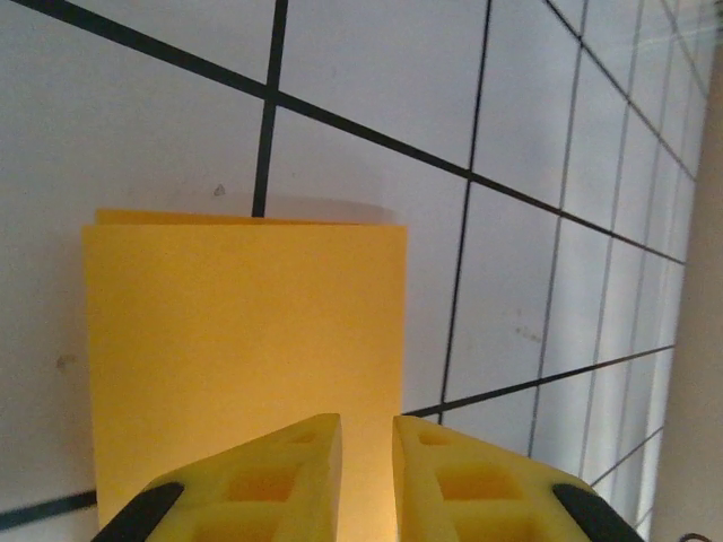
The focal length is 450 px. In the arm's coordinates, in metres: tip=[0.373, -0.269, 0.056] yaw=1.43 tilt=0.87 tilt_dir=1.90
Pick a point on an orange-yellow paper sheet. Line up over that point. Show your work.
Orange-yellow paper sheet: at (237, 328)
Where the gripper would land: (258, 389)
Error right in the picture ≈ -0.006 m
Error up in the picture ≈ 0.018 m
Picture right, in the arm's axes = (cos(yaw), sin(yaw)) = (cos(1.43), sin(1.43)) = (0.140, 0.990)
Picture up, in the arm's axes = (-sin(yaw), cos(yaw)) = (-0.990, 0.140)
Move = error right * picture right + error up * picture up = -0.006 * (0.140, 0.990) + 0.018 * (-0.990, 0.140) = (-0.019, -0.003) m
Goal = tip + move = (0.373, -0.269) + (-0.019, -0.003) = (0.354, -0.272) m
Distance to move = sqrt((-0.019)^2 + (-0.003)^2) = 0.019 m
Already lined up (within 0.02 m)? 0.019 < 0.02, so yes
